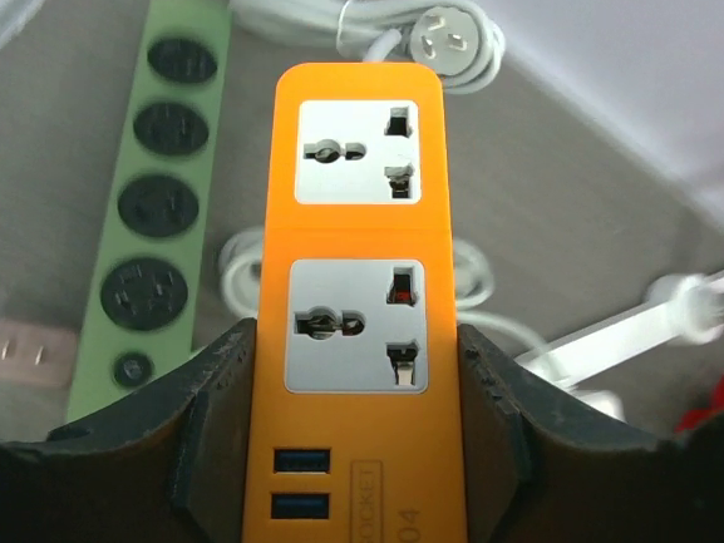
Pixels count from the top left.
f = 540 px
I want to know how far the point at (142, 169) is from the camera. Roughly is fine. Use a full sentence.
Answer: The camera's distance to the point at (142, 169) comes out to 0.26m.
I want to know how far the point at (280, 184) is from the camera. Roughly is fine. Use a full sentence.
Answer: The camera's distance to the point at (280, 184) comes out to 0.14m.
I want to know how far the point at (30, 423) is from the camera. Roughly is fine. Use a full sentence.
Answer: The camera's distance to the point at (30, 423) comes out to 0.27m.
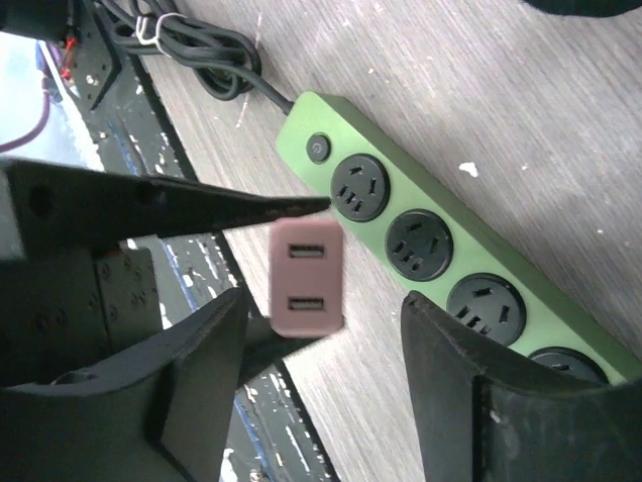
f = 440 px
I want to know how far the point at (298, 462) is from the camera. Roughly is fine. Use a full sentence.
Answer: The camera's distance to the point at (298, 462) comes out to 0.33m.
I want to know how far the point at (586, 69) is from the camera. Roughly is fine. Use a full sentence.
Answer: The camera's distance to the point at (586, 69) comes out to 0.19m.
I want to know how far the point at (552, 344) is from the camera. Roughly is fine. Use a full sentence.
Answer: The camera's distance to the point at (552, 344) comes out to 0.19m.
